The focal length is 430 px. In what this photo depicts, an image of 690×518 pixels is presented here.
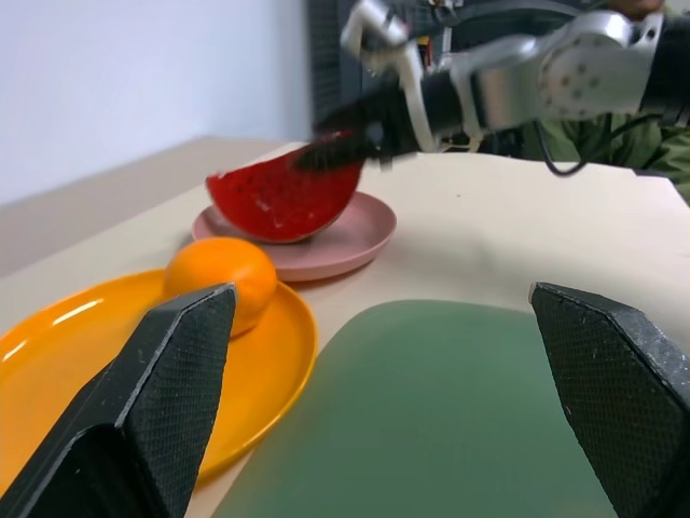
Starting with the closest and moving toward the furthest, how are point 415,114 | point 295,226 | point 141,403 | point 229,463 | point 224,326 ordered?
point 141,403 → point 224,326 → point 229,463 → point 415,114 → point 295,226

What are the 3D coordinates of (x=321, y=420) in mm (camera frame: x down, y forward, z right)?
(83, 221, -12)

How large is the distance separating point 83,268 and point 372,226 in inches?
10.60

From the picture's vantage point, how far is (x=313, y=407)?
23.0 cm

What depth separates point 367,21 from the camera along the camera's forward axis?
11.25 inches

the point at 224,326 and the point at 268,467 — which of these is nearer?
the point at 224,326

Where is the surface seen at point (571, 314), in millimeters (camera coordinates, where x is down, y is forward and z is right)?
(11, 83, 45)

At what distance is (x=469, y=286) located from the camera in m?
0.339

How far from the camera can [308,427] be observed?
0.217 m

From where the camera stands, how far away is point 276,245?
1.301ft

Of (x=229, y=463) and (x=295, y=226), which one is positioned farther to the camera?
(x=295, y=226)

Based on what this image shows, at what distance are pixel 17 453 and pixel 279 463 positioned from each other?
0.127m

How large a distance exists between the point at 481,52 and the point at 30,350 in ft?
1.171

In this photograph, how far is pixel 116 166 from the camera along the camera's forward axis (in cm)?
66.7

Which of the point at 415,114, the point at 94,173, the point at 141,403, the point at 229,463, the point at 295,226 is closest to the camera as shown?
the point at 141,403

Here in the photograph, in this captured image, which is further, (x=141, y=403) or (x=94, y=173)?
(x=94, y=173)

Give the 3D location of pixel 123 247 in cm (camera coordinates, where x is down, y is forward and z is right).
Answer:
(-1.3, 41.2, -21.5)

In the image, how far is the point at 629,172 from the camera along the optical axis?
24.06 inches

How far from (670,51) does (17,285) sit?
50.0cm

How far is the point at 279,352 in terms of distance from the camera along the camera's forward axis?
0.265 meters

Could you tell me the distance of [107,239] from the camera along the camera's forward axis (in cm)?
43.2

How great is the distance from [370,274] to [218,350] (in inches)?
10.74

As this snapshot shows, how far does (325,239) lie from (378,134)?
12.6 centimetres
